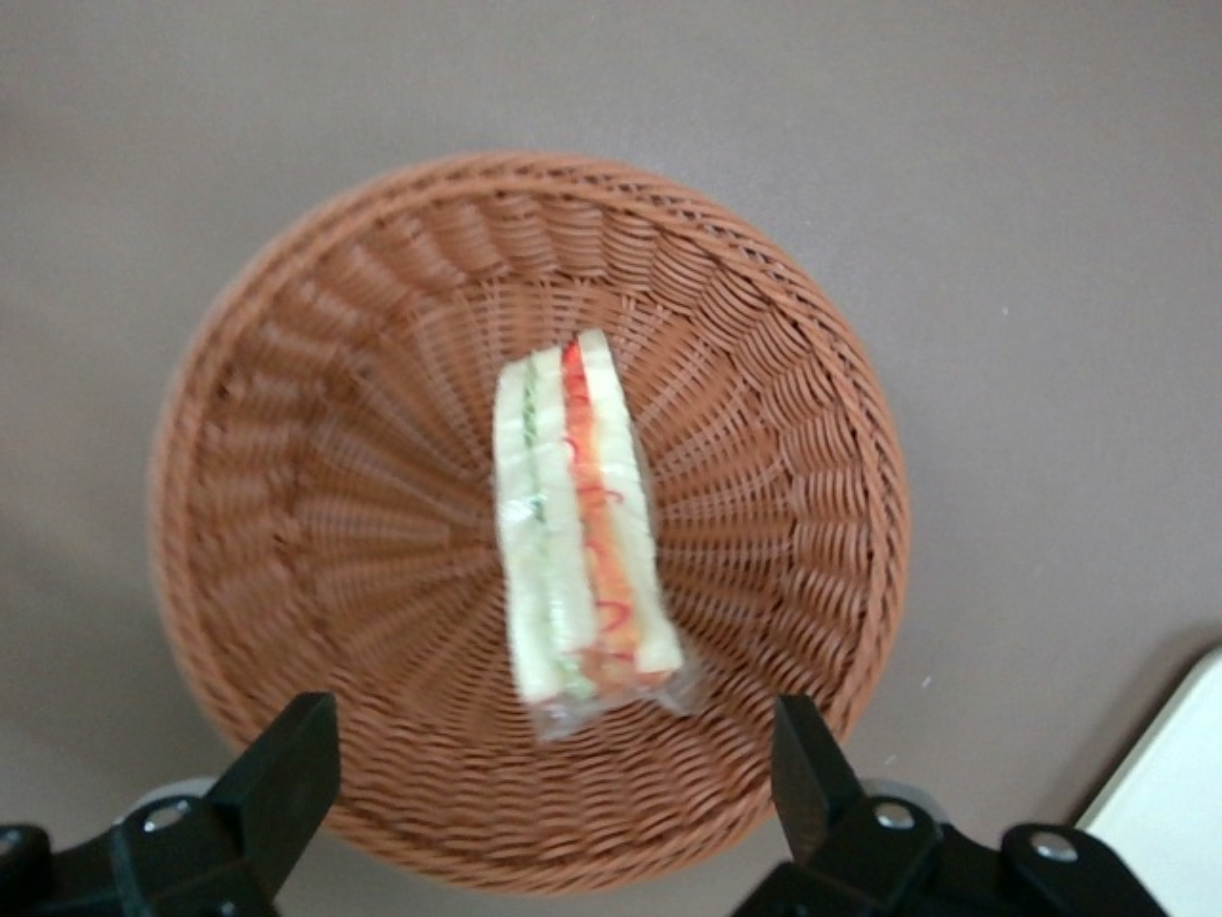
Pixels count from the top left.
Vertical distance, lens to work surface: 0.33 m
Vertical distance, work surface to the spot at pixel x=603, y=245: 0.03 m
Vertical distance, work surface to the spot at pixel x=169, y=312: 0.00 m
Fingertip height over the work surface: 0.18 m
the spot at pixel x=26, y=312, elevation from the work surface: 0.00 m
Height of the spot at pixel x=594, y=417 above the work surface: 0.06 m
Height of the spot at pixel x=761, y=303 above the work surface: 0.05 m
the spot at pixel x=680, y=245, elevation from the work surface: 0.05 m
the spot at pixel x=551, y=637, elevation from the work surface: 0.12 m
